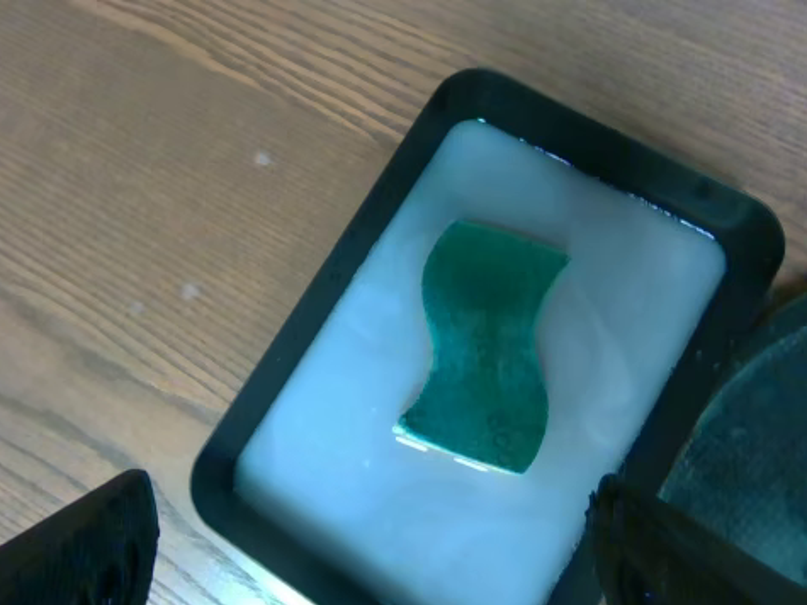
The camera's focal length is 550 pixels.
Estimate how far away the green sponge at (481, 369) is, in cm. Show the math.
True size ≈ 11.2 cm
Edges: (467, 457), (504, 231)
Size in the image = sqrt((504 - 467)^2 + (457 - 231)^2) = 229 px
Distance from the camera = focal length * true size / size in the image = 550 * 11.2 / 229 = 26.9 cm
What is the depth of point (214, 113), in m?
0.344
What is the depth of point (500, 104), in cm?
30.0
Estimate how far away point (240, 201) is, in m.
0.331
